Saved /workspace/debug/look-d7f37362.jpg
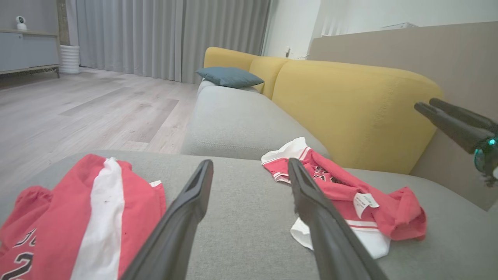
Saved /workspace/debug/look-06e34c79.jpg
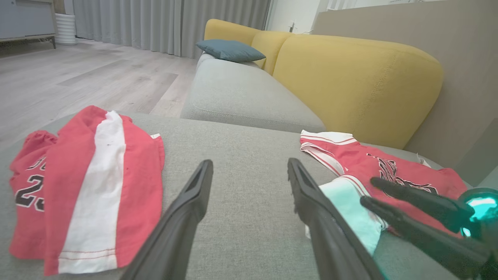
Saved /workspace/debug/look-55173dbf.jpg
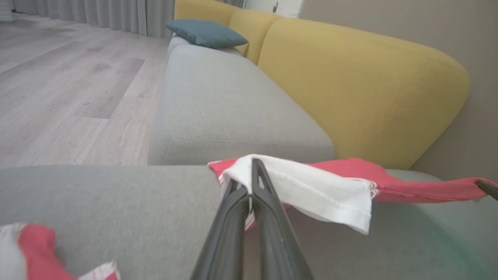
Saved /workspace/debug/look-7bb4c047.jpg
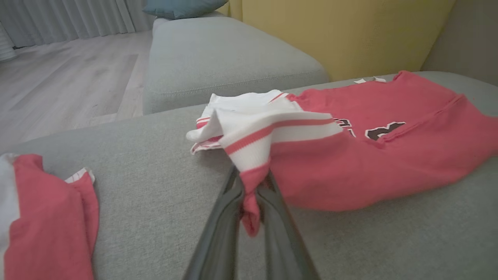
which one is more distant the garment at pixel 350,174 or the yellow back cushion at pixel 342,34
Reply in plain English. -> I'd go with the yellow back cushion.
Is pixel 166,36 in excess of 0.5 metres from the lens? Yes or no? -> yes
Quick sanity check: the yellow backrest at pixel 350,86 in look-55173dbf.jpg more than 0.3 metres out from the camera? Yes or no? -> yes
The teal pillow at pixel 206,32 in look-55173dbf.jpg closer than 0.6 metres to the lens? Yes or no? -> no
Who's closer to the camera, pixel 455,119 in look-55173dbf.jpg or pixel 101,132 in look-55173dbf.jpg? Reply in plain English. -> Pixel 455,119 in look-55173dbf.jpg is closer.
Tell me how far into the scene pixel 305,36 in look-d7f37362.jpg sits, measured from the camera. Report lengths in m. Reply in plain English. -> 1.81 metres, roughly.
